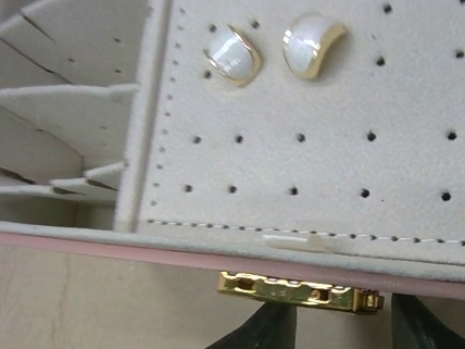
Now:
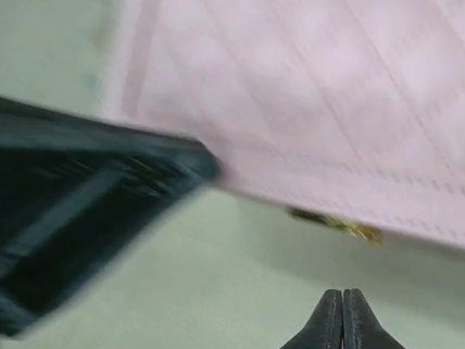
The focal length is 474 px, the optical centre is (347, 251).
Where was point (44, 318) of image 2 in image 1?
moved
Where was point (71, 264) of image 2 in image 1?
moved
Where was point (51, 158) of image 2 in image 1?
moved
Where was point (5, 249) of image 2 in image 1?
moved
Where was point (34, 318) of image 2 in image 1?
moved
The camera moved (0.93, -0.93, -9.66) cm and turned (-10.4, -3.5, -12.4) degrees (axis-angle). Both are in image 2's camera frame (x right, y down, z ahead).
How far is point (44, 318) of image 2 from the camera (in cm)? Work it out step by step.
In image 1: it moved, so can't triangulate
Depth by eye ≈ 14.3 cm
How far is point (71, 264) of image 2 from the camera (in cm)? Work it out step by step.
In image 1: it moved, so can't triangulate
Depth by eye ≈ 15.0 cm
